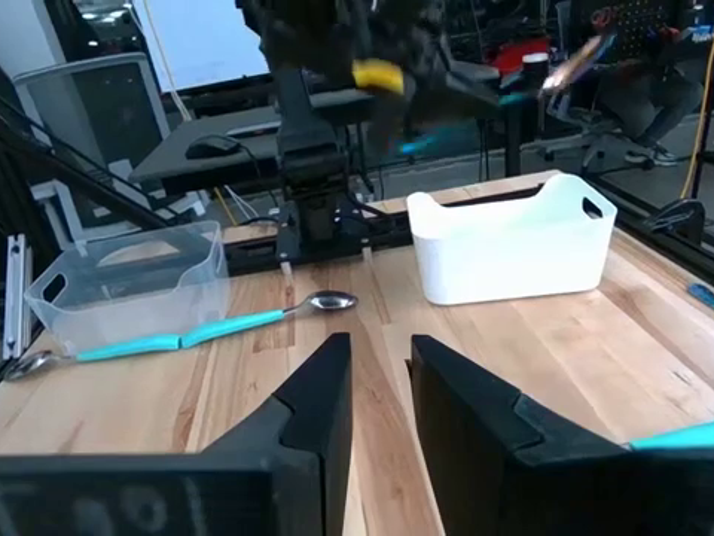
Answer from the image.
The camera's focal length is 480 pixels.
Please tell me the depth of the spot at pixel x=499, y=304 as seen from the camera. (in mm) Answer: Around 495 mm.
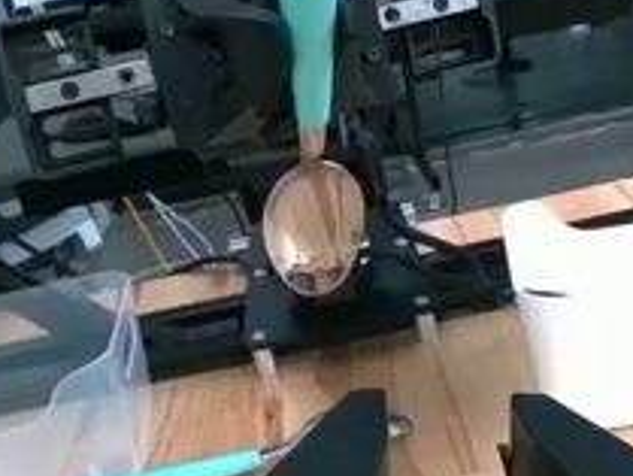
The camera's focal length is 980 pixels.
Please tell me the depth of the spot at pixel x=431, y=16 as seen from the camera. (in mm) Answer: Around 385 mm.
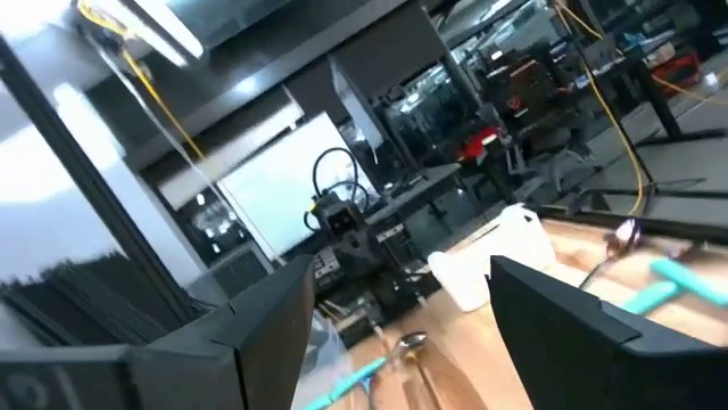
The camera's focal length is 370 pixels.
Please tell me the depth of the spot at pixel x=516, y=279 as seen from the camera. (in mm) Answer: Around 87 mm.
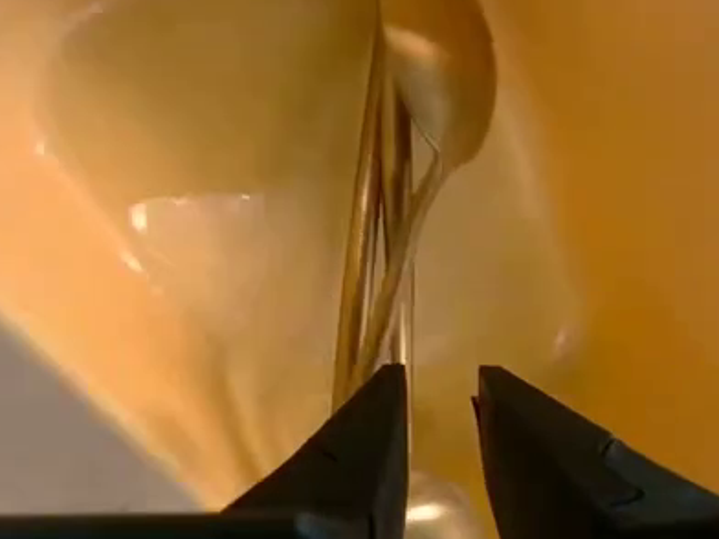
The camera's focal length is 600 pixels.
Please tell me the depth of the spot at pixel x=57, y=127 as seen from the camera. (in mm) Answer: Around 138 mm.
